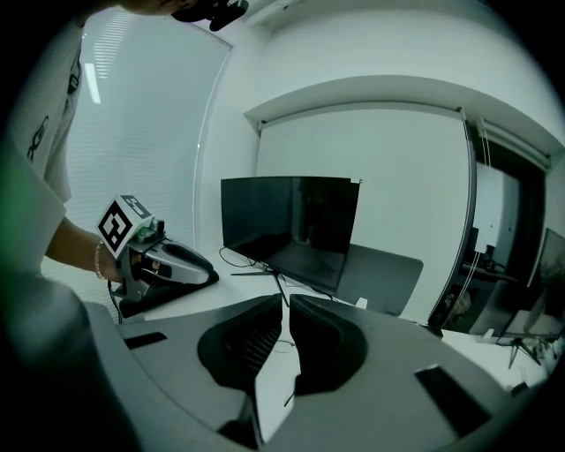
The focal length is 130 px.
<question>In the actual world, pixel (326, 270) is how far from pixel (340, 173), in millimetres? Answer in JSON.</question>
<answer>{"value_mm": 505}</answer>
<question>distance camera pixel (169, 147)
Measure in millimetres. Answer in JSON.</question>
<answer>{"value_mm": 560}</answer>
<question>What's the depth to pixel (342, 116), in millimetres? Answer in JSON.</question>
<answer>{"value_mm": 580}</answer>
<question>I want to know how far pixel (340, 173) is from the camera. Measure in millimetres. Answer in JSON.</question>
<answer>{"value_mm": 643}</answer>
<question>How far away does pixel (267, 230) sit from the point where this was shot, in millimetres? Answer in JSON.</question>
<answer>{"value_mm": 524}</answer>
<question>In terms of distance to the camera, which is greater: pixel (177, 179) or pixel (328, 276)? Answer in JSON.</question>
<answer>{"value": "pixel (177, 179)"}</answer>
